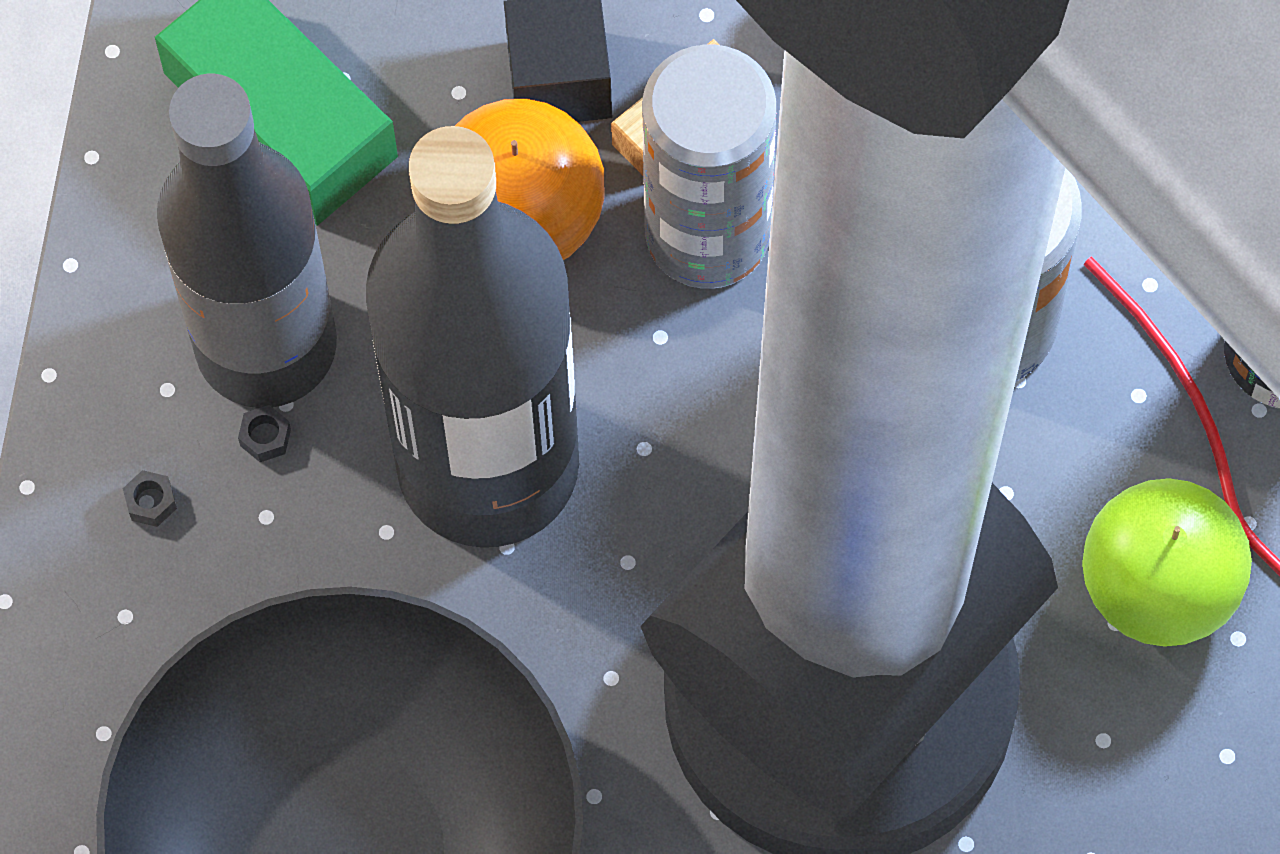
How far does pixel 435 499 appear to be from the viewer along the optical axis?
1773mm

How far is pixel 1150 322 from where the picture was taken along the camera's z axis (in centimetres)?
184.1

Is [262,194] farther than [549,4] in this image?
No

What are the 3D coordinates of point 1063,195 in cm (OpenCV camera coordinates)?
(16.7, -9.1, 173.4)

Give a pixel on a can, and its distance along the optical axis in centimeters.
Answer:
(708, 165), 173.1 centimeters

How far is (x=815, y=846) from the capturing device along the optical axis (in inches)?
68.32

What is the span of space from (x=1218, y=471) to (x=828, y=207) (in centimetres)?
62.1

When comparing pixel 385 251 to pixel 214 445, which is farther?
pixel 214 445

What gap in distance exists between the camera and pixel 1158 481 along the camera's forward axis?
177.0 cm

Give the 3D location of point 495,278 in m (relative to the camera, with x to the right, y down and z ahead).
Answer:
(-0.053, -0.054, 1.606)

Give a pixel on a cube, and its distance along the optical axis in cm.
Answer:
(560,55), 184.7 cm

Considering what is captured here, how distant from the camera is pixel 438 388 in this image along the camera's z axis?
1.648 m

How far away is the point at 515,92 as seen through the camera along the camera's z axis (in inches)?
72.67

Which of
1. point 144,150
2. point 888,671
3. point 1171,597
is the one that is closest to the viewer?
point 888,671

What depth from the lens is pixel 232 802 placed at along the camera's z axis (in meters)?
1.771

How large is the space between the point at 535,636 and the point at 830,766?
21.0 cm

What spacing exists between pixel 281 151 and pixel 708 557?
0.978 feet

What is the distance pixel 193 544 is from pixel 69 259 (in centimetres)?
14.0

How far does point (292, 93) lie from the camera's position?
1.844 m
